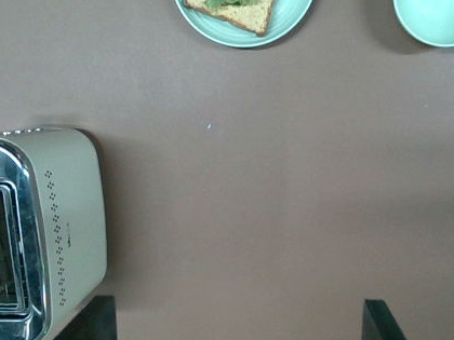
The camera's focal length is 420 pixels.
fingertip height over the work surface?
45.1 cm
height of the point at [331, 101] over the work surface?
0.0 cm
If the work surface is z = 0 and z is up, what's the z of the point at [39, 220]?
17.0 cm
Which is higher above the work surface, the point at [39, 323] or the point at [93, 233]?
the point at [39, 323]
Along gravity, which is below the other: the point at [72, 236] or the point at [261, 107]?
the point at [261, 107]
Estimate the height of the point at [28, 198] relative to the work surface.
17.5 cm
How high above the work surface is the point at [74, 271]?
11.3 cm
